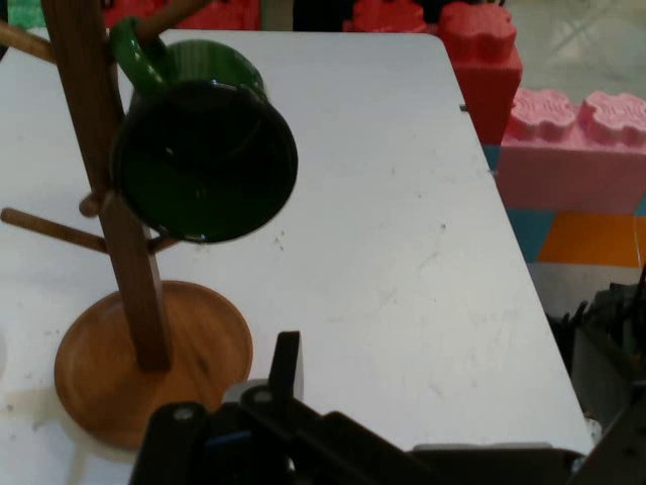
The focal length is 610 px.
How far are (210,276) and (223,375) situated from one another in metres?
0.12

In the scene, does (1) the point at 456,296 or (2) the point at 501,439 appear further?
(1) the point at 456,296

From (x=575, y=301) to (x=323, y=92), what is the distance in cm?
83.1

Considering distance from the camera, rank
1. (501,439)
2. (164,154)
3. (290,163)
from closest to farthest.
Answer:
(290,163), (164,154), (501,439)

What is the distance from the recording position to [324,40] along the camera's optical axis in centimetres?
89.2

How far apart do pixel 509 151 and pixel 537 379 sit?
2.429ft

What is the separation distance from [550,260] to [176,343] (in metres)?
1.10

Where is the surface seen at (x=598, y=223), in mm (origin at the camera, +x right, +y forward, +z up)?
(581, 1305, 39)

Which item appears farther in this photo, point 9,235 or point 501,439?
point 9,235

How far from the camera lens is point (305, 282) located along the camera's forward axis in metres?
0.56

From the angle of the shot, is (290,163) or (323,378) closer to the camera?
(290,163)

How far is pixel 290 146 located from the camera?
1.006ft

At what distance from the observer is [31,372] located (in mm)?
493

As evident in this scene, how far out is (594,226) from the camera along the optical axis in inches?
51.67

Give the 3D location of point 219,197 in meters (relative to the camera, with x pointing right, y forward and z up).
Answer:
(-0.061, 0.359, 0.026)

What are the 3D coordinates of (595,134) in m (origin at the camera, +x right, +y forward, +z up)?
(0.514, 1.167, 0.204)

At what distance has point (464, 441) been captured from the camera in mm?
462

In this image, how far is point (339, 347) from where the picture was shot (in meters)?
0.52

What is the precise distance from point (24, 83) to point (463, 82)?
2.228 ft

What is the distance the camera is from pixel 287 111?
0.76 m

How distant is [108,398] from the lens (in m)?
0.46

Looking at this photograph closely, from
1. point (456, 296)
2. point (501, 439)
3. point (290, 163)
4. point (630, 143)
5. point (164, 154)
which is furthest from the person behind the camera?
point (630, 143)

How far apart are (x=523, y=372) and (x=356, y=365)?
5.38 inches
